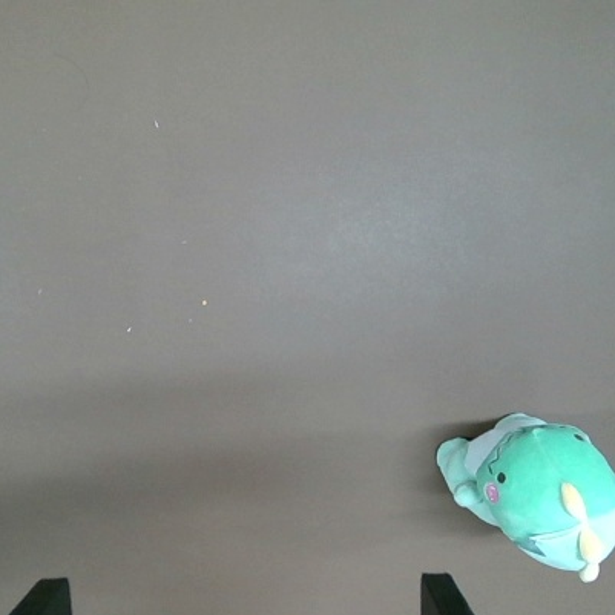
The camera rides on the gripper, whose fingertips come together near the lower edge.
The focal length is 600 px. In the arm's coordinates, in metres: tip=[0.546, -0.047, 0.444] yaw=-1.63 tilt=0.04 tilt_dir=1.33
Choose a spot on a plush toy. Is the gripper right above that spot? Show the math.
Plush toy: pixel (532, 476)
Where the gripper would land: (286, 381)
Gap right in the image ≈ 0.186 m
Gap up in the image ≈ -0.051 m
Image right, in the arm's axes = (cos(yaw), sin(yaw)) = (cos(-1.63), sin(-1.63)) = (-0.059, -0.998)
Image up, in the arm's axes = (-sin(yaw), cos(yaw)) = (0.998, -0.059)
Move = gap right × image right + gap up × image up = 0.186 × (-0.059, -0.998) + (-0.051) × (0.998, -0.059) = (-0.062, -0.183) m
Target = tip + move = (0.546, -0.047) + (-0.062, -0.183) = (0.484, -0.230) m
Distance to move = √((-0.062)² + (-0.183)²) = 0.193 m
Lined up (within 0.02 m)? 0.193 ≥ 0.02, so no
